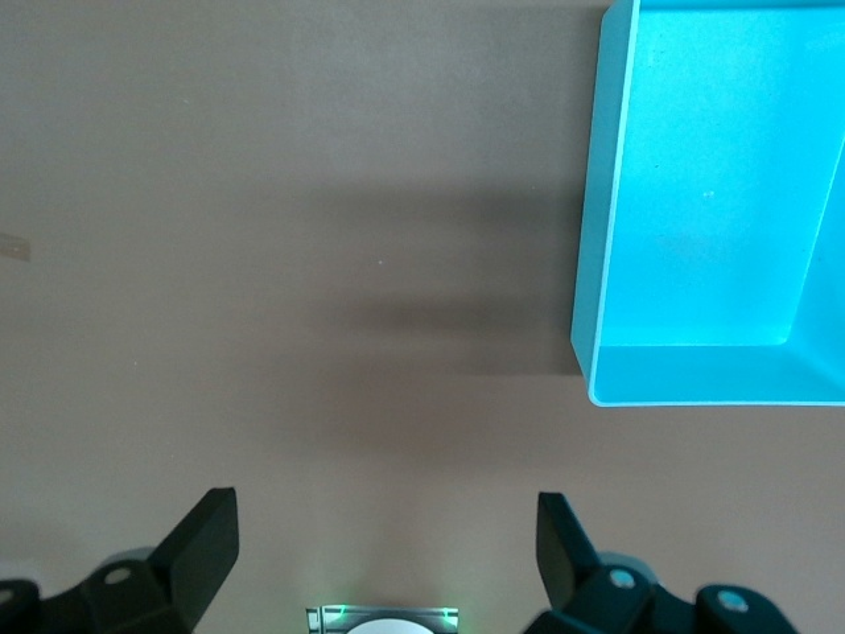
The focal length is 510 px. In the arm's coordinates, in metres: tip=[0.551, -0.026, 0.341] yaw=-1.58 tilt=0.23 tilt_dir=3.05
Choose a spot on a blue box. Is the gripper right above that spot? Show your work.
Blue box: at (710, 284)
Where the gripper would land: (417, 259)
Error right in the picture: about 0.284 m
Error up in the picture: about -0.026 m
Picture right, in the arm's axes = (cos(yaw), sin(yaw)) = (cos(-1.58), sin(-1.58)) = (-0.009, -1.000)
Picture up, in the arm's axes = (-sin(yaw), cos(yaw)) = (1.000, -0.009)
Move = error right * picture right + error up * picture up = 0.284 * (-0.009, -1.000) + (-0.026) * (1.000, -0.009) = (-0.029, -0.284) m
New position = tip + move = (0.551, -0.026) + (-0.029, -0.284) = (0.522, -0.310) m
Distance to move = sqrt((-0.029)^2 + (-0.284)^2) = 0.285 m
Lined up (within 0.02 m)? 0.285 >= 0.02, so no
